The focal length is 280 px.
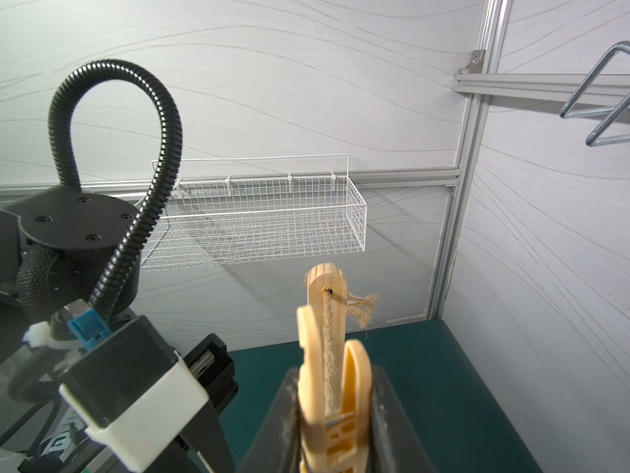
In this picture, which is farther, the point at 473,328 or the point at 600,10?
the point at 473,328

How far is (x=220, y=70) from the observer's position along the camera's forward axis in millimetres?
461

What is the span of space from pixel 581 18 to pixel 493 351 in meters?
0.544

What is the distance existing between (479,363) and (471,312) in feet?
0.345

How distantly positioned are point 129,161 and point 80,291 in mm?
414

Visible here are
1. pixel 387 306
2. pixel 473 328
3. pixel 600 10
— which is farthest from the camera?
pixel 387 306

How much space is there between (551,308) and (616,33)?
357mm

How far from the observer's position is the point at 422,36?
0.473m

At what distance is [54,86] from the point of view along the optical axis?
1.462 ft

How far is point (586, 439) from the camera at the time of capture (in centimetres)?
39.1

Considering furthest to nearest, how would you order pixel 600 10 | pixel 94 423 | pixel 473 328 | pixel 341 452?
pixel 473 328 > pixel 600 10 > pixel 94 423 > pixel 341 452

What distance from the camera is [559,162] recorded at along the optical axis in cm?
38.9

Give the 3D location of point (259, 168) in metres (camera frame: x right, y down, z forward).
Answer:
(-0.104, -0.124, 0.539)

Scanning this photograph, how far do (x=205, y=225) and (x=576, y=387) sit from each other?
2.194 feet

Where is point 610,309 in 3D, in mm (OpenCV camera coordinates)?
(388, 90, 344)

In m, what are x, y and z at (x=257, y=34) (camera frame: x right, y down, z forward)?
(-0.091, -0.304, 0.445)

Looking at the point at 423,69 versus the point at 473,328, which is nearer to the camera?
the point at 423,69

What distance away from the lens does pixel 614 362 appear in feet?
1.132

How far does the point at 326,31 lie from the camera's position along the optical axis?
0.453 meters

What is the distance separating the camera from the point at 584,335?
0.380 metres

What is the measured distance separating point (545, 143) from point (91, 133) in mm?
734

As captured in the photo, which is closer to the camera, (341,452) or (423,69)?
(341,452)

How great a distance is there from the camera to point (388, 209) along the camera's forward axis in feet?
2.028
